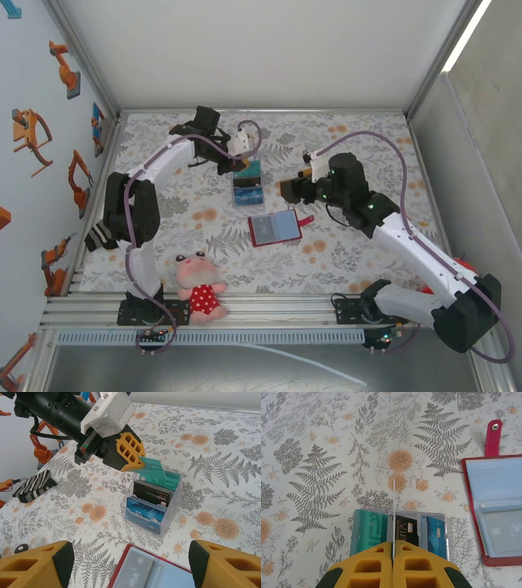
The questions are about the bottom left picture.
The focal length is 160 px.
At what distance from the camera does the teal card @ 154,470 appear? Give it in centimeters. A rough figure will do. 28
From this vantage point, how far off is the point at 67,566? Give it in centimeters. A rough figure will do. 9
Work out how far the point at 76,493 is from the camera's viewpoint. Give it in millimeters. 494
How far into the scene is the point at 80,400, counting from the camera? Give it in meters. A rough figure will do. 0.23
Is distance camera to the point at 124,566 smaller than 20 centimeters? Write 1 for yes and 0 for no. 0
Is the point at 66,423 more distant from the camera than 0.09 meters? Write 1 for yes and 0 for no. 1
